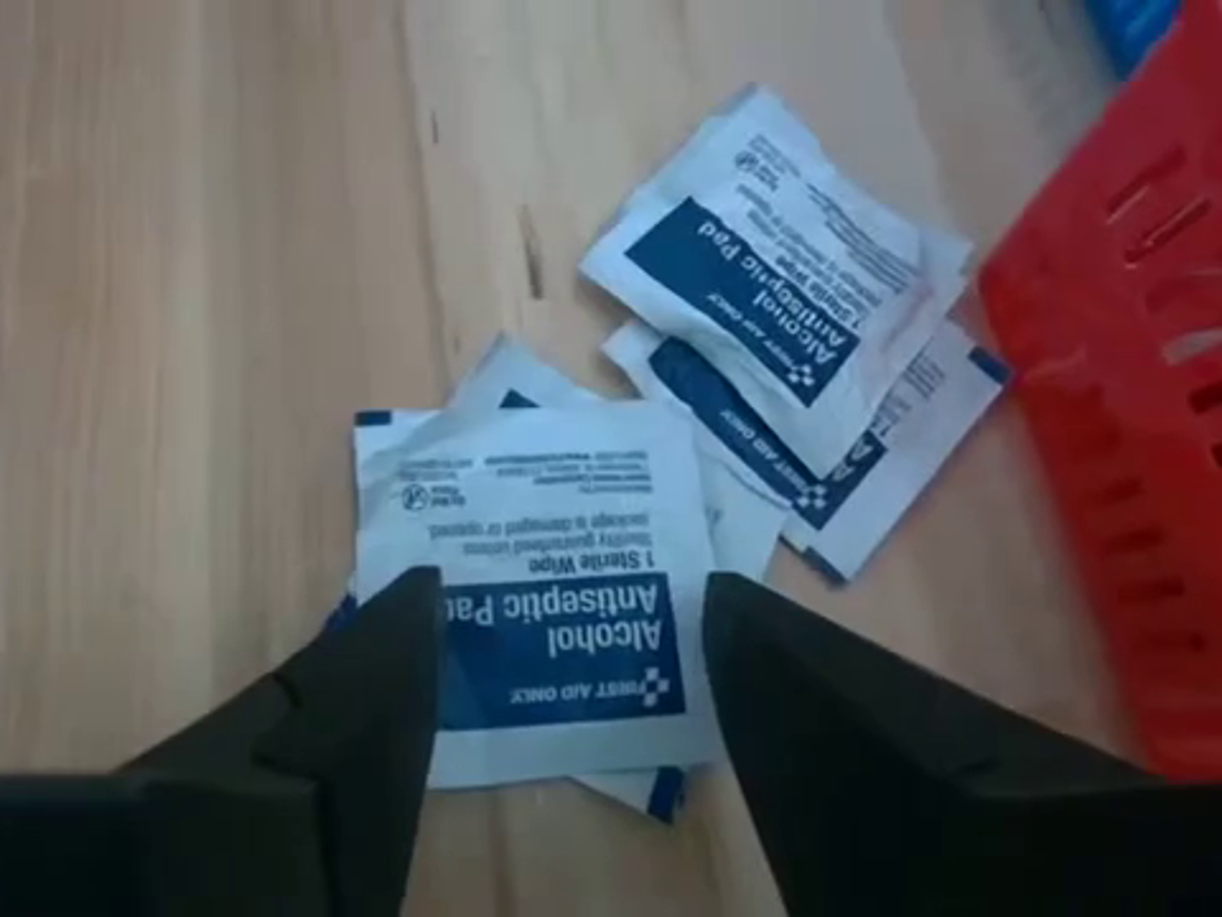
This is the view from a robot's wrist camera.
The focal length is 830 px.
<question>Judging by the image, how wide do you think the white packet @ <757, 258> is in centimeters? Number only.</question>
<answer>4.9</answer>
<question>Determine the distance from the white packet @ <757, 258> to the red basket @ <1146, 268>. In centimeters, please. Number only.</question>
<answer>5.0</answer>
